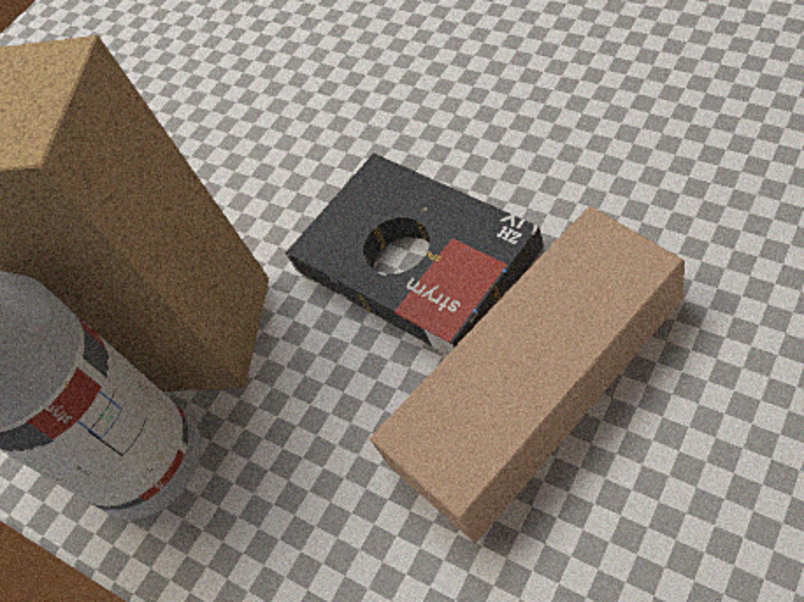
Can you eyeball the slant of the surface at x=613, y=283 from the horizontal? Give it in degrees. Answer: 0
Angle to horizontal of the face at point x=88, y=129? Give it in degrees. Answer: 90
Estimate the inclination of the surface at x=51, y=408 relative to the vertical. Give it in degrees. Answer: 0
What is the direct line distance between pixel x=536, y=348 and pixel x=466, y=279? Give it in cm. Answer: 7
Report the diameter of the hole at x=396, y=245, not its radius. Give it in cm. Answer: 4
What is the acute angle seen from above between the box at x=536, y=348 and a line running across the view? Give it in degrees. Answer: 45
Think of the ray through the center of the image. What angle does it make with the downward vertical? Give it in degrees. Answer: 35
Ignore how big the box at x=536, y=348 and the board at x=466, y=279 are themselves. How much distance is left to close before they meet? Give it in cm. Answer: 1
